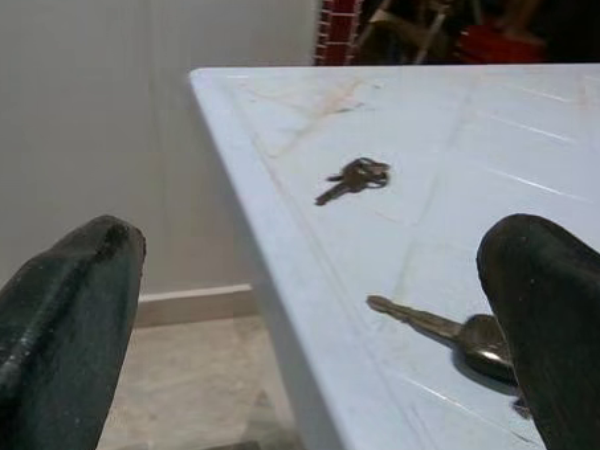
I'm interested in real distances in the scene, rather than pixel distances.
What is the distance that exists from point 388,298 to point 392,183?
0.393 ft

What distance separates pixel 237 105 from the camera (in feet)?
1.497

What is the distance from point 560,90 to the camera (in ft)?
1.920

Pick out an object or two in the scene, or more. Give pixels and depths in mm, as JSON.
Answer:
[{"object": "single key", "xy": [456, 332], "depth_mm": 252}]

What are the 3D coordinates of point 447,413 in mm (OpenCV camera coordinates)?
(59, 75, 220)

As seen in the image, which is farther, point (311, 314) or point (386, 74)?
point (386, 74)

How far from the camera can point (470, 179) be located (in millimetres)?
390

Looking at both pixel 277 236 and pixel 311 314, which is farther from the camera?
pixel 277 236

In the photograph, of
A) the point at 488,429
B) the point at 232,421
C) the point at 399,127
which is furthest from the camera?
the point at 232,421

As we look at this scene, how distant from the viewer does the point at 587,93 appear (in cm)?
58.8

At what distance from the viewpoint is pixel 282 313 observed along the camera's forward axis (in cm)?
26.3

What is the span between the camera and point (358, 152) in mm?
405

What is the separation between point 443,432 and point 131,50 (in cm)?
82.2

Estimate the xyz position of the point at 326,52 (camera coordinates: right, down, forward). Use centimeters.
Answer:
(4.6, -30.3, 93.5)

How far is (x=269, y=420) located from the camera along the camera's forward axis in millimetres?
1029

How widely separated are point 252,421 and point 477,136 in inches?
29.93

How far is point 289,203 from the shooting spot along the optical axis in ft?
1.108

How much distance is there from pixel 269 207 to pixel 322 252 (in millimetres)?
51
